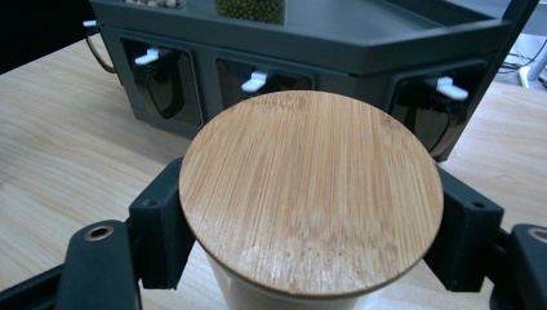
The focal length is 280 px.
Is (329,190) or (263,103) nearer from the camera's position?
(329,190)

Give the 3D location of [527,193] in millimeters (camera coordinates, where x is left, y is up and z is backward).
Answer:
(-252, -38, -276)

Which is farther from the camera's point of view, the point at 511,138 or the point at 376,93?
the point at 511,138

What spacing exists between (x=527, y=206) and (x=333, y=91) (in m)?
0.23

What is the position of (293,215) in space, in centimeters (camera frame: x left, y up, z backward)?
(-0.5, -1.4, -6.6)

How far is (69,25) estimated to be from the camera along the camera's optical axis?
108.4 cm

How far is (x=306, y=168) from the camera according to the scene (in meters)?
0.08

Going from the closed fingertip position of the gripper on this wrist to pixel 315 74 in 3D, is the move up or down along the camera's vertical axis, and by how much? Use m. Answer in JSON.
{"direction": "up", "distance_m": 0.063}

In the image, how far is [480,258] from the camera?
0.230 feet

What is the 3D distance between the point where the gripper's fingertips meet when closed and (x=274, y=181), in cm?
4.0

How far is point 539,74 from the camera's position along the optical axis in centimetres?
152.0

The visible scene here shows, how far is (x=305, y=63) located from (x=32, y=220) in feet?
0.94

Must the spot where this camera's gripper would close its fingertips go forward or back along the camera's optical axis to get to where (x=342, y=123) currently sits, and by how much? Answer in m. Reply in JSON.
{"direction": "back", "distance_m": 0.024}

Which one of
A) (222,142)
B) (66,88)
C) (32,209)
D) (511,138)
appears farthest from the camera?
(66,88)

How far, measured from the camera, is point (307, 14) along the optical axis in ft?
0.91

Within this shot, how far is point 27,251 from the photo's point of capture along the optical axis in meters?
0.24

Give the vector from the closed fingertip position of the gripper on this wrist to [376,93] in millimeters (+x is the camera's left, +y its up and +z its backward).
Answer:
(-65, 50, -87)

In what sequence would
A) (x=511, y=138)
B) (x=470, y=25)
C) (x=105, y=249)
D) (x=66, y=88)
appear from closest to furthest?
(x=105, y=249) → (x=470, y=25) → (x=511, y=138) → (x=66, y=88)

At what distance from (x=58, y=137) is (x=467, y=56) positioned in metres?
0.44

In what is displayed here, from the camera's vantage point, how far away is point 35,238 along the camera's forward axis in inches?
9.77

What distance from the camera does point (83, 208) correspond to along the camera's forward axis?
0.27 meters

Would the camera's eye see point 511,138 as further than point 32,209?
Yes

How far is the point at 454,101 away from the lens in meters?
0.20

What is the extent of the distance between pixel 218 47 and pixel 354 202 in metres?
0.19

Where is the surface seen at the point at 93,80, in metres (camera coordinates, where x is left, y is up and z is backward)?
(0.284, 0.117, -0.441)

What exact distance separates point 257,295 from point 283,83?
0.561 ft

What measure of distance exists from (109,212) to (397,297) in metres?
0.26
